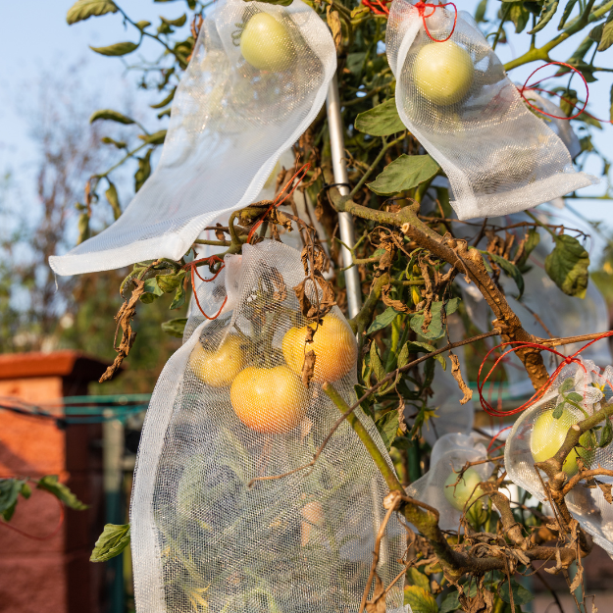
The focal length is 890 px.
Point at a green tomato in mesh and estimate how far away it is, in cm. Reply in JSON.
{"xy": [555, 438], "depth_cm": 75.7}
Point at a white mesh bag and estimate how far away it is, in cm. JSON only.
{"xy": [447, 477], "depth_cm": 92.2}
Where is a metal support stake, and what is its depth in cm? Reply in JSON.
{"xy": [345, 255], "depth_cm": 88.6}
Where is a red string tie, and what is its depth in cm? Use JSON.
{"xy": [206, 280], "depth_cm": 82.2}
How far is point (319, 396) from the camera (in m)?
0.771
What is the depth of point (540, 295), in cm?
113.6
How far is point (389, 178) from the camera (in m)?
0.797
